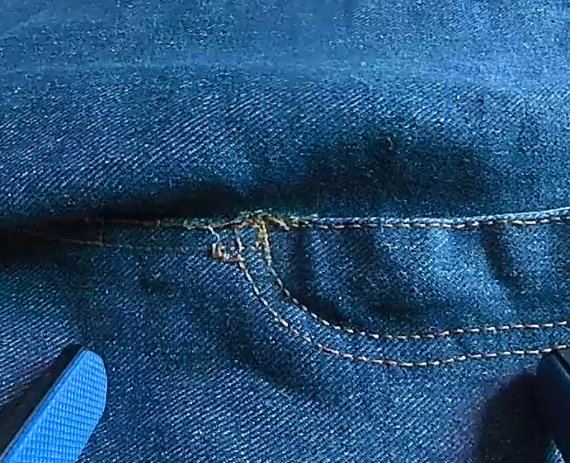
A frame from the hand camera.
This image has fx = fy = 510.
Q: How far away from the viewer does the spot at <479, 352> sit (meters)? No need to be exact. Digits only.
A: 0.11
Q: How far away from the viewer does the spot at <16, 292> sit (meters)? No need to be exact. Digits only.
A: 0.12
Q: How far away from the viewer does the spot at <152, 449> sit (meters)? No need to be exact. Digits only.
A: 0.10
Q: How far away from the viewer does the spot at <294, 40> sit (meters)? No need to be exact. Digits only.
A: 0.15
